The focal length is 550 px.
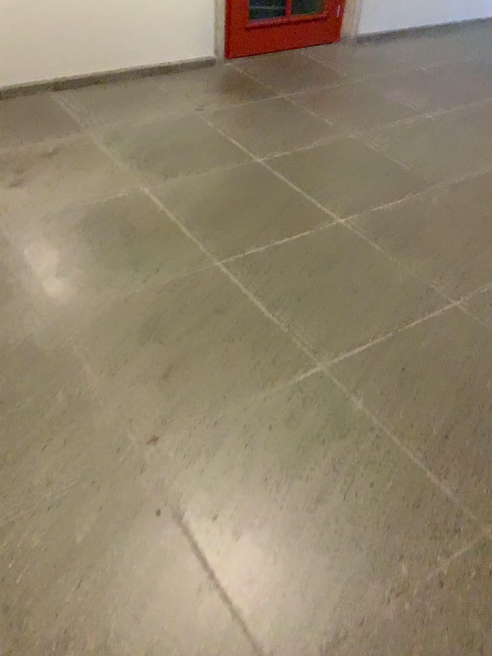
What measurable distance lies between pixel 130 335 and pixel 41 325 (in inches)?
12.9

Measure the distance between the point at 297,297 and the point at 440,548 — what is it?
3.43 feet

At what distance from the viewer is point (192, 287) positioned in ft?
7.06

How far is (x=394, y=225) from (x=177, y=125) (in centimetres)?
150

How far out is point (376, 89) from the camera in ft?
12.9

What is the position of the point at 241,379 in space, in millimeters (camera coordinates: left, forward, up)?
(14, 1812, -193)

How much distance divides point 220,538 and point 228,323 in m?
0.82

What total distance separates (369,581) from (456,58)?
4.58m

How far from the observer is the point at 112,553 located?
1.36 metres

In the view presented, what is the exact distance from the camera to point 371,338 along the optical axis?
2.00 meters

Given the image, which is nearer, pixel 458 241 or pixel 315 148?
pixel 458 241

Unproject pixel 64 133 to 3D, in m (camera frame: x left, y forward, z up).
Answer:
(1.03, 3.11, 1.07)

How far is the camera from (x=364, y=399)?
5.84ft

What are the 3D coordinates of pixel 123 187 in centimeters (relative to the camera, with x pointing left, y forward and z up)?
(60, 270, 66)

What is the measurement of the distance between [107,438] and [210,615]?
58 cm

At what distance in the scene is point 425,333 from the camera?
6.66 feet

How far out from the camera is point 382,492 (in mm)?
1530

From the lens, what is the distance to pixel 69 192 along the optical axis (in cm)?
265

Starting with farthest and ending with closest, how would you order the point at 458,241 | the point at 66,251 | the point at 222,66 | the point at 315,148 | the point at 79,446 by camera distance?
1. the point at 222,66
2. the point at 315,148
3. the point at 458,241
4. the point at 66,251
5. the point at 79,446

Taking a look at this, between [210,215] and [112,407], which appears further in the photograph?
[210,215]

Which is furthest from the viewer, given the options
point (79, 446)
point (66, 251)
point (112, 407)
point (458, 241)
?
point (458, 241)

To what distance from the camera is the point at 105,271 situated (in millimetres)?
2195
